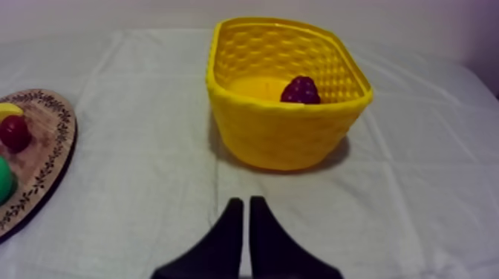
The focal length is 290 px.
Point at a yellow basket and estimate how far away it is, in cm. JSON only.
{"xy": [281, 136], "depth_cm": 28.1}
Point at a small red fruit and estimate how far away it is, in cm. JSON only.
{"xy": [14, 132], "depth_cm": 29.0}
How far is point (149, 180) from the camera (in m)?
0.312
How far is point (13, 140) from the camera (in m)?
0.291
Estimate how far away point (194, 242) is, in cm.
26.5
